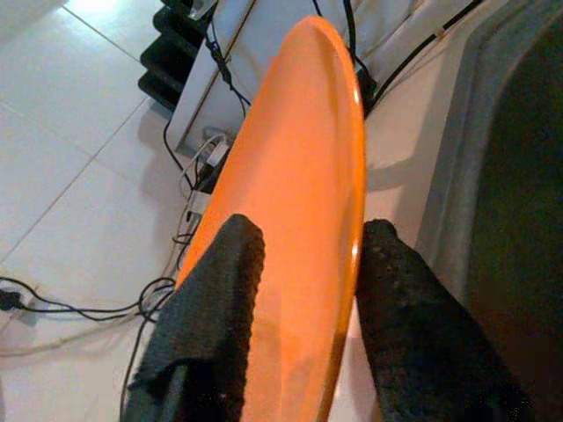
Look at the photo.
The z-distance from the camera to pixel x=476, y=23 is 335 mm.
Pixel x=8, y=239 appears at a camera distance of 626 mm.
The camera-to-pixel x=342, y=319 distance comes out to 77 mm.
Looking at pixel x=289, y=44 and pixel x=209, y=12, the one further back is pixel x=209, y=12.
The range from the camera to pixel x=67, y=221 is 690 mm.
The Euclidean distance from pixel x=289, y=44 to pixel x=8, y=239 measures 672 mm.
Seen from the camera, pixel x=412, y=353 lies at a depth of 64 mm.
